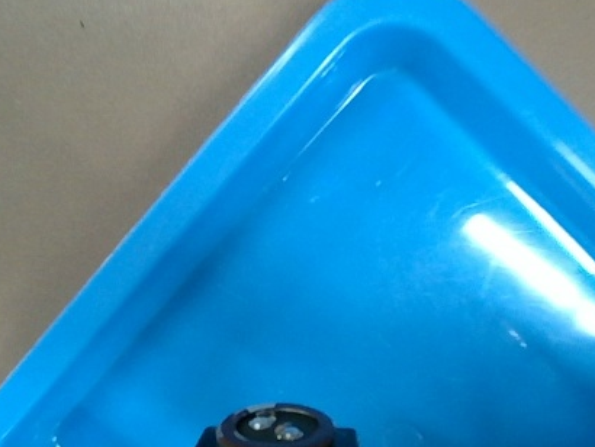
- Compute the depth of point (x=444, y=385) in camera coordinates. Give it in cm. Use a full sentence.
- Relative to the camera, point (x=444, y=385) sits at a depth of 22.2 cm.
- Could you estimate how far the tray floor @ (x=425, y=276) is from the camera (cm)? Use a full sentence.
- Along the camera's viewing axis, the tray floor @ (x=425, y=276) is 21.8 cm out.
- Please tell me the depth of point (x=140, y=193) as seen from the camera. Give it in cm. Use a full sentence.
- Judging by eye, point (x=140, y=193) is 22.5 cm from the camera.
- depth from camera for point (x=80, y=23)
Give it in cm. Use a full sentence.
- From where the picture was taken, point (x=80, y=23) is about 22.1 cm away.
- Find the distance between the tray floor @ (x=425, y=276) and point (x=15, y=412). Give it in cm. Use a full sentence.
- As the crow flies, the tray floor @ (x=425, y=276) to point (x=15, y=412) is 16.1 cm.
